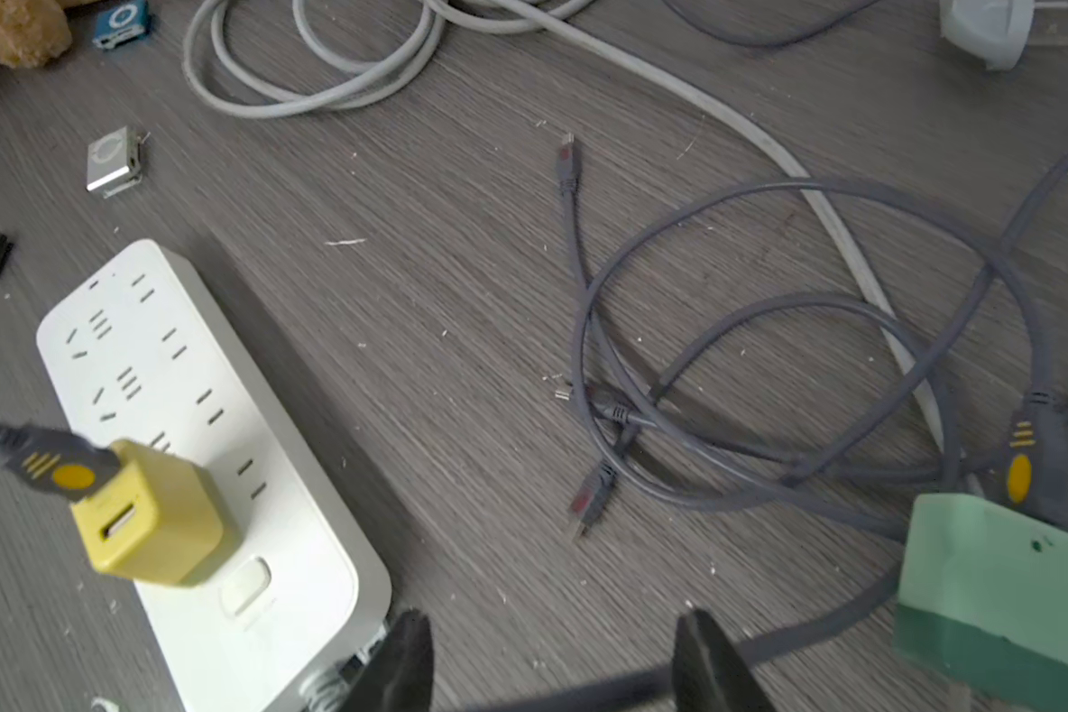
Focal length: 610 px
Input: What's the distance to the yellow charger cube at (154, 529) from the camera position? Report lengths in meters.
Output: Approximately 0.202 meters.
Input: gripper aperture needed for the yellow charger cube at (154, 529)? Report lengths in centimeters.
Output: Around 4.7 centimeters across.
